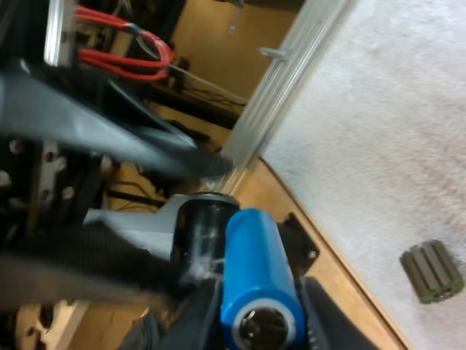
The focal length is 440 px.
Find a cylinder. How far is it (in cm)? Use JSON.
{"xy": [258, 292], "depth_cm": 8.7}
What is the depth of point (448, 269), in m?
0.36
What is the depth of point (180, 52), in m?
2.84
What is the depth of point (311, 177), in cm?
56.4
